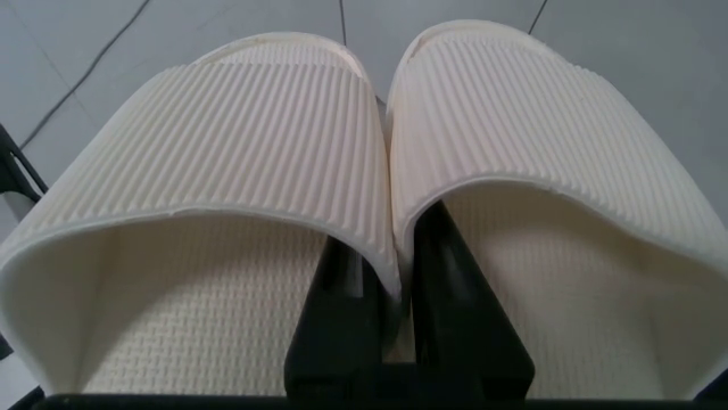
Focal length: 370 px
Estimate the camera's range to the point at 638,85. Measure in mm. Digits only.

343

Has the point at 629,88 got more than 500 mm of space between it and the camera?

Nope.

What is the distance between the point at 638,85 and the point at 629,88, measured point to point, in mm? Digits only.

7

